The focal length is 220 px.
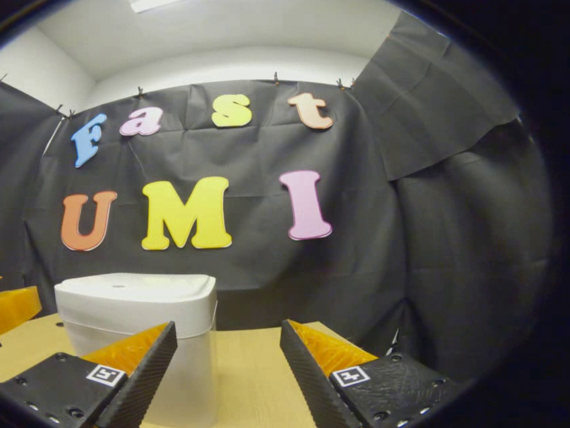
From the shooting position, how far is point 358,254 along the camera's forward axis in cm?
79.9

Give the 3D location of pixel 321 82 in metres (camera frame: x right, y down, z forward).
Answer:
(0.273, -0.854, 1.010)

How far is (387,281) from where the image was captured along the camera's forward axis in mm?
781

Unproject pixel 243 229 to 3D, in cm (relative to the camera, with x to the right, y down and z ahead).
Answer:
(-14.8, 6.3, 74.9)

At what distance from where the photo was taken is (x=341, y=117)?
3.013ft

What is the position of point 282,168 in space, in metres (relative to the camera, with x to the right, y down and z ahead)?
(-0.002, -0.203, 0.837)

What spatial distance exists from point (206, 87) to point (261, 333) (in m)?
1.329

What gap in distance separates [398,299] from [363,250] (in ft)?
1.047

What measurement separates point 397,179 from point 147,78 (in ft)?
5.689

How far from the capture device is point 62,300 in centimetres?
12.1

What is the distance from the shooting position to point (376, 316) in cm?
75.3

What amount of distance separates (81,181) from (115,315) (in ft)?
3.153

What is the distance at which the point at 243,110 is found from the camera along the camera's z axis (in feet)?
2.939

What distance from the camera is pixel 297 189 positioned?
0.805m

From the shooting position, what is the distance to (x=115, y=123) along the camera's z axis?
0.759 m

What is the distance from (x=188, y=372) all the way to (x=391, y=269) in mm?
840

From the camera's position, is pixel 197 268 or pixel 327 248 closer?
pixel 197 268

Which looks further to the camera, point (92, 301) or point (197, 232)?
point (197, 232)

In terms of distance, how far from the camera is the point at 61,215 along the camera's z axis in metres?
0.565

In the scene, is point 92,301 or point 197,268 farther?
point 197,268

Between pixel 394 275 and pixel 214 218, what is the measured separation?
30.76 inches
